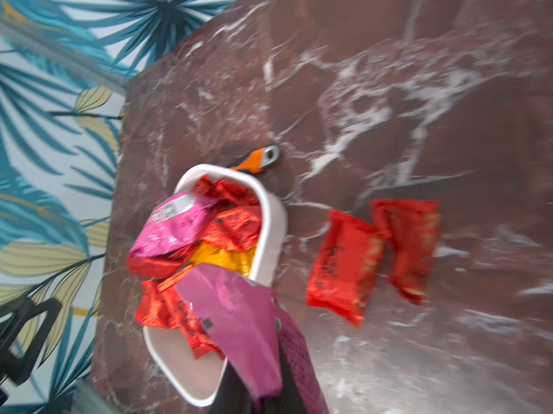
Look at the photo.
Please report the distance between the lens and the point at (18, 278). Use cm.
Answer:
44.4 cm
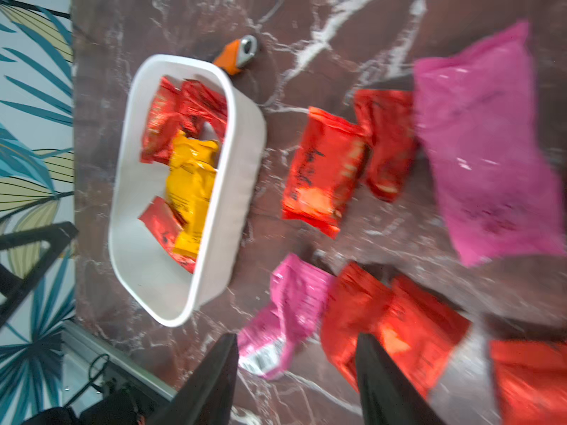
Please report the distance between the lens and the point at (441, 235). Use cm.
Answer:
17.6 cm
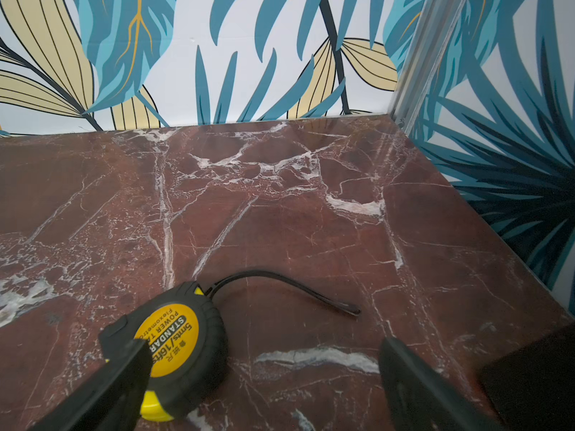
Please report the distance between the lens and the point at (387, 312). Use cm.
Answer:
20.6 cm
